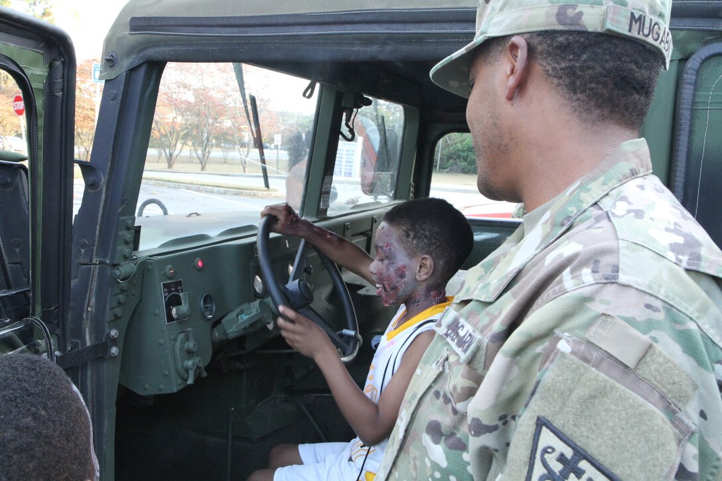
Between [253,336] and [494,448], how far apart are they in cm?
177

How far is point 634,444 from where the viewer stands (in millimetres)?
666

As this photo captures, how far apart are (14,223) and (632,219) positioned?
5.90ft

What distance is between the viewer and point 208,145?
2459 millimetres

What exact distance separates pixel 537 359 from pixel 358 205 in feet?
9.54

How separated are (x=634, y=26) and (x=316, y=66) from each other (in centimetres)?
182

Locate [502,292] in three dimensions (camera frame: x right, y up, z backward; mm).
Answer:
(208, -76, -889)

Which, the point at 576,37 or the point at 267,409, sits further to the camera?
the point at 267,409

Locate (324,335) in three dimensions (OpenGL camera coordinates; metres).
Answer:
(-0.11, -0.29, -1.88)

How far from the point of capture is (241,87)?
2449 millimetres

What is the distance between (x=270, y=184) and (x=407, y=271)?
46.1 inches

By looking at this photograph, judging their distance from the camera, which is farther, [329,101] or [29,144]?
[329,101]

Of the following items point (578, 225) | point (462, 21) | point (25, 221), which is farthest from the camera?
point (25, 221)

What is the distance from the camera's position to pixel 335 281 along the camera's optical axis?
2.36m

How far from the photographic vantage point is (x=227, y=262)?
90.7 inches

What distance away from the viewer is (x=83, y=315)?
1.81 meters

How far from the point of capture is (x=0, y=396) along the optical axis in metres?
0.88

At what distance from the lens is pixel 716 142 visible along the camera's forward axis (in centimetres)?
125

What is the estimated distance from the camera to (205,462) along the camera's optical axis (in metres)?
2.58

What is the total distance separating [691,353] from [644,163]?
1.06 ft

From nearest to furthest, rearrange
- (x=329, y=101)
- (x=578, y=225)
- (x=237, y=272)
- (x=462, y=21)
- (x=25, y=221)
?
(x=578, y=225) → (x=462, y=21) → (x=25, y=221) → (x=237, y=272) → (x=329, y=101)

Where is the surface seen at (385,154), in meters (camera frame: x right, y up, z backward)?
(0.16, 0.55, -3.90)
